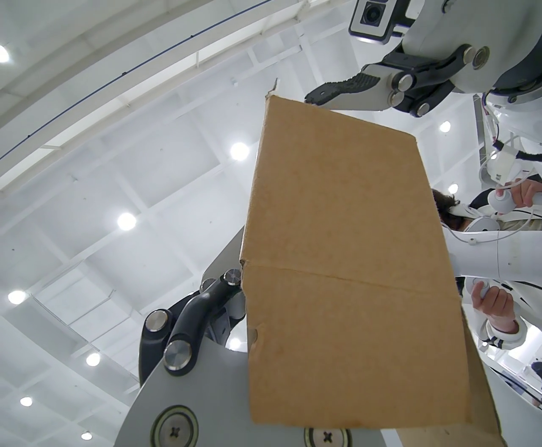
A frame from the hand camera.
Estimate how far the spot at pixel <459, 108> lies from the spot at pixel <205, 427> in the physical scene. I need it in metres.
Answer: approximately 5.16 metres
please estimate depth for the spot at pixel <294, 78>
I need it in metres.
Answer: approximately 3.07 metres
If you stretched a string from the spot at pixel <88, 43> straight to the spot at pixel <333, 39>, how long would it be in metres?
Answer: approximately 3.32 metres
